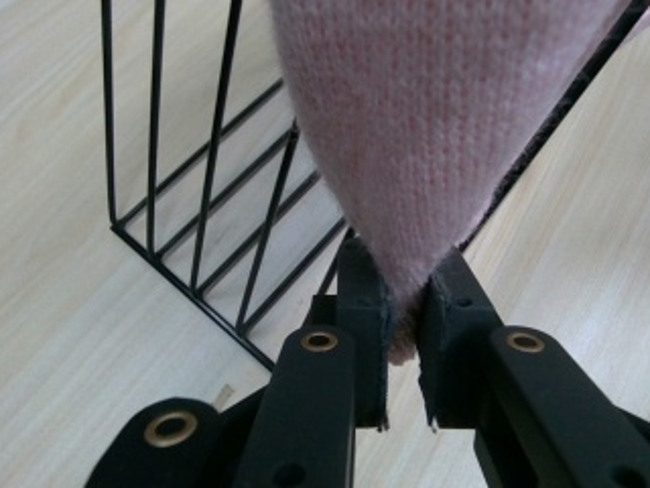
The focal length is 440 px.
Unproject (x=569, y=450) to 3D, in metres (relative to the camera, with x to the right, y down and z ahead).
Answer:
(0.028, 0.024, 0.048)

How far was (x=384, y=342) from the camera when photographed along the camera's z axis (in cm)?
8.2

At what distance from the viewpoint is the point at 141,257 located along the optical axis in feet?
0.82

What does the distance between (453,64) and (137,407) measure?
0.22 metres

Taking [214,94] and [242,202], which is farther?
[214,94]

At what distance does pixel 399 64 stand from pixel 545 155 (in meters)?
0.25

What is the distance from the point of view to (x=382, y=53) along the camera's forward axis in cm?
6.5

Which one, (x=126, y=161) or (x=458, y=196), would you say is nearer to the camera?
(x=458, y=196)

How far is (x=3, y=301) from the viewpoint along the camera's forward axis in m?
0.24

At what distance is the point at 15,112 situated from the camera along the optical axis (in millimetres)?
292

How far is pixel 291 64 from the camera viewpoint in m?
0.07

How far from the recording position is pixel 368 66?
0.219 ft

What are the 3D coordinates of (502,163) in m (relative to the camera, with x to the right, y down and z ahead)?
(0.029, -0.013, 0.071)

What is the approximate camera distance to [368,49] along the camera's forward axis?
0.07 meters

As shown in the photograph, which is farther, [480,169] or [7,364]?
[7,364]

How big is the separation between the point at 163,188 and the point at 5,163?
0.10 metres

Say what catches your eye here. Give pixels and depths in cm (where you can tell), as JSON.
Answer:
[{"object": "hat", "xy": [413, 131], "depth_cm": 6.9}, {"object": "wire rack", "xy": [200, 204]}]

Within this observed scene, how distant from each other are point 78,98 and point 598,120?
343 millimetres
